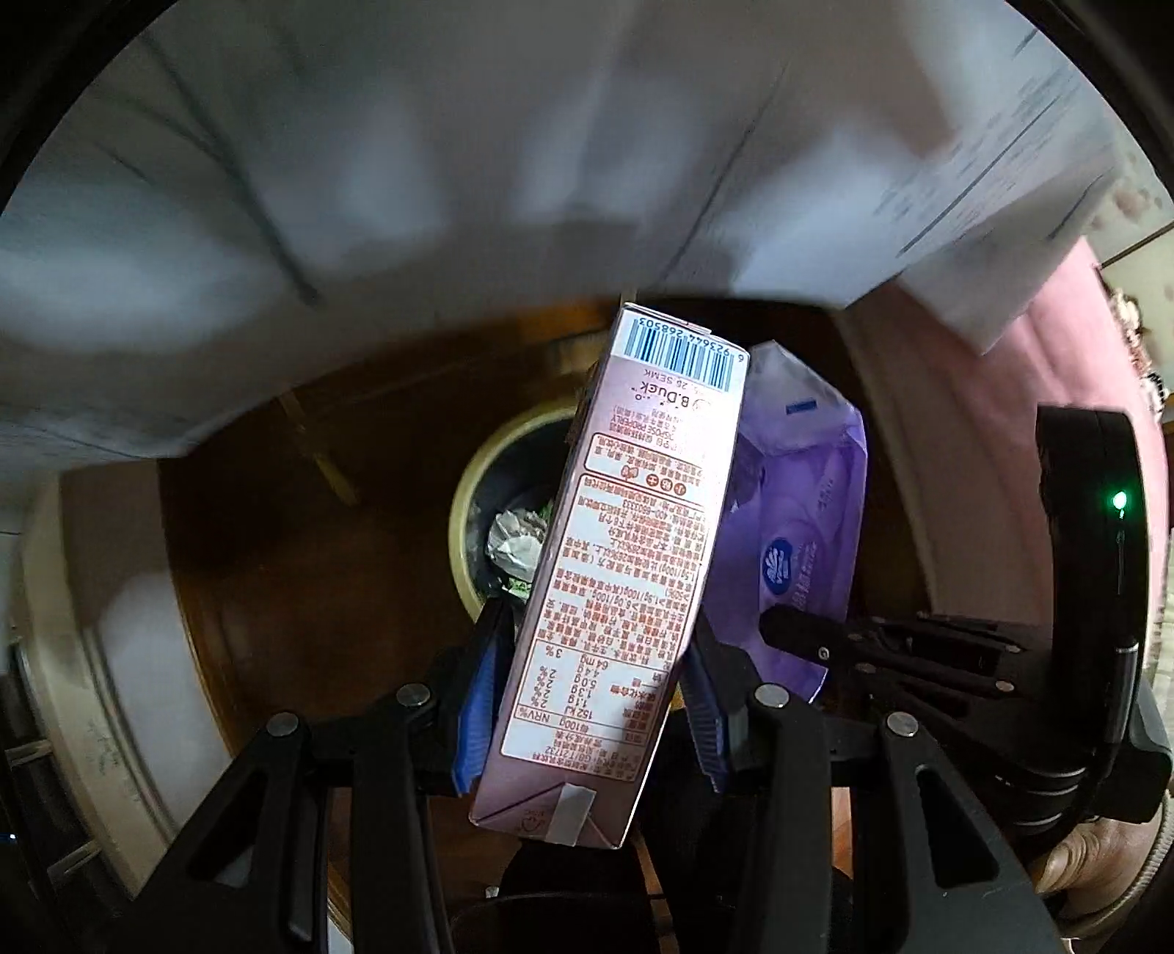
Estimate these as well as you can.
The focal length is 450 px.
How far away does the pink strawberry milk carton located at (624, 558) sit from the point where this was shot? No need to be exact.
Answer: approximately 10 cm
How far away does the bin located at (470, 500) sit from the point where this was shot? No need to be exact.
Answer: approximately 34 cm
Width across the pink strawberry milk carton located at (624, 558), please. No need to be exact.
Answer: approximately 4 cm
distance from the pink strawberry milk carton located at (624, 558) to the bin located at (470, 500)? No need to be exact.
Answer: approximately 27 cm
